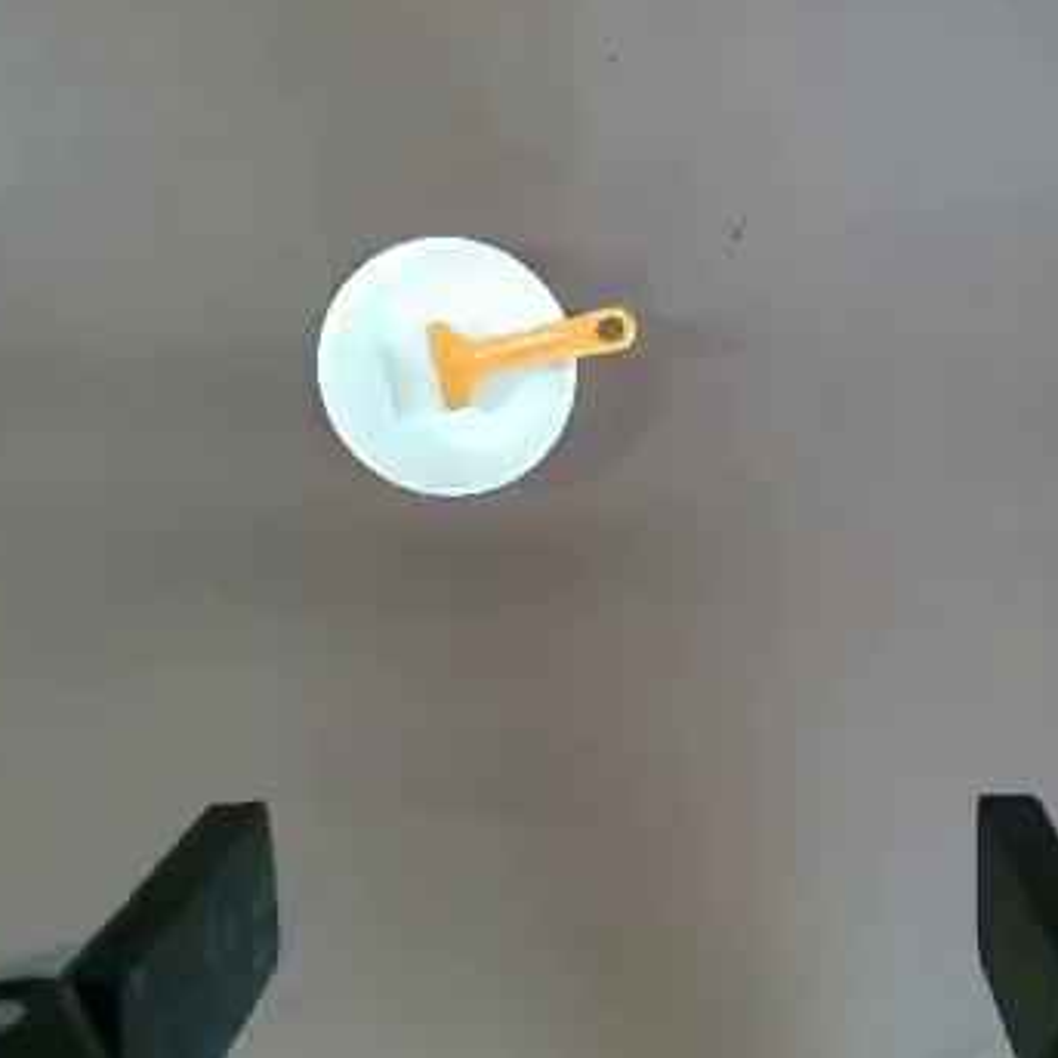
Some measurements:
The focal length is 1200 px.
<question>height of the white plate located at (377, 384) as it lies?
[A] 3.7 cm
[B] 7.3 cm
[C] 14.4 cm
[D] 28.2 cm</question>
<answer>A</answer>
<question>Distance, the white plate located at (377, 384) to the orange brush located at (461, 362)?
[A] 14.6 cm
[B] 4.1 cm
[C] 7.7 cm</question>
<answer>B</answer>
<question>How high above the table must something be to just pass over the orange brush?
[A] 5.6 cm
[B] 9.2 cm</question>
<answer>A</answer>
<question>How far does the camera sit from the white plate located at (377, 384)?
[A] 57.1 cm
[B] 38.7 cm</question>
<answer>A</answer>
